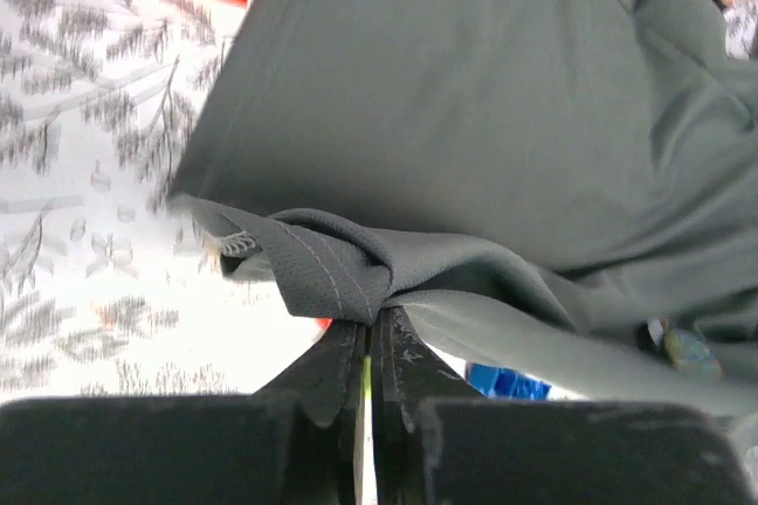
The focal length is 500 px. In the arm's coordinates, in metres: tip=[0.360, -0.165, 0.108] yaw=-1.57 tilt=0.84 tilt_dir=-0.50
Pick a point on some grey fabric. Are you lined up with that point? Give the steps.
Grey fabric: pixel (493, 152)
Spot straight below the gripper: (281, 256)
Offset right in the image ≈ 0.118 m
Offset up in the image ≈ 0.049 m
Image right, in the arm's axes = (cos(yaw), sin(yaw)) = (cos(-1.57), sin(-1.57)) = (0.001, -1.000)
Image up, in the arm's axes = (-sin(yaw), cos(yaw)) = (1.000, 0.001)
Move = offset right × image right + offset up × image up = 0.118 × (0.001, -1.000) + 0.049 × (1.000, 0.001) = (0.049, -0.118) m
New position = tip + move = (0.360, -0.165) + (0.049, -0.118) = (0.409, -0.283) m
Length of the move = √(0.049² + (-0.118)²) = 0.128 m
Lined up (within 0.02 m)? 0.128 ≥ 0.02, so no
